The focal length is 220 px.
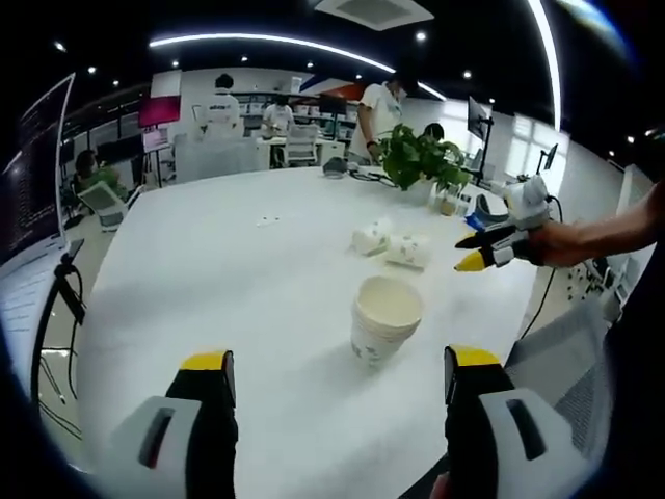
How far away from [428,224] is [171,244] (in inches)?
29.51

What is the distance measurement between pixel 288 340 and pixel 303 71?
6.16 meters

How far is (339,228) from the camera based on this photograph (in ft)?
1.89

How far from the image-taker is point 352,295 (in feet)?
1.20

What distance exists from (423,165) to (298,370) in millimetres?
764

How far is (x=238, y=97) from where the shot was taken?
354.5 cm

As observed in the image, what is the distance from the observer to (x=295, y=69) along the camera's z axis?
4054 mm

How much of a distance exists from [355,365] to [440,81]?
5957 millimetres

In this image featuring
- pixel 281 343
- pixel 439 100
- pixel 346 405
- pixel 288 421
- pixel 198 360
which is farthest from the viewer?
pixel 439 100

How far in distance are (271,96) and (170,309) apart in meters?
5.35

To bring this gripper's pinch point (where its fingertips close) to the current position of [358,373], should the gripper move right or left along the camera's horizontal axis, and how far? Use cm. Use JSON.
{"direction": "right", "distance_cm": 2.9}

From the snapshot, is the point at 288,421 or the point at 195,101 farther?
the point at 195,101

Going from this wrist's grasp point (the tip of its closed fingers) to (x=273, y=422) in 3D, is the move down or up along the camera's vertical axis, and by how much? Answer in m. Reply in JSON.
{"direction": "down", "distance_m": 0.137}

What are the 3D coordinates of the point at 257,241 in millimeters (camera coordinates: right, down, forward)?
(-182, -16, 471)

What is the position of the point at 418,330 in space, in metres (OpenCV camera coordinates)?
(0.125, 0.127, 0.311)

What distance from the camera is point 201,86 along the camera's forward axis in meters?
2.95

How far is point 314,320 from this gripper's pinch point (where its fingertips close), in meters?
0.20

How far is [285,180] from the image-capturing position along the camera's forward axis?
0.92 m

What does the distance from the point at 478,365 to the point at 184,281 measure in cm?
43.2

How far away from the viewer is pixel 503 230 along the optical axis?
12.12 inches

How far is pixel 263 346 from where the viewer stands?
25.9 centimetres

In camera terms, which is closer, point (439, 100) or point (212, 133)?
point (212, 133)

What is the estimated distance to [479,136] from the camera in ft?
5.58

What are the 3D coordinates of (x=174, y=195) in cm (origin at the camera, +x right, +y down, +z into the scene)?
(-65.7, -21.1, 68.1)

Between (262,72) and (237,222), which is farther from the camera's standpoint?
(262,72)

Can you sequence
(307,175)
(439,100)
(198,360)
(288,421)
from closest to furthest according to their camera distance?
1. (198,360)
2. (288,421)
3. (307,175)
4. (439,100)

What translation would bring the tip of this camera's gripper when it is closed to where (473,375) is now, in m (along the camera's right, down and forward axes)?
(0.061, 0.004, -0.054)
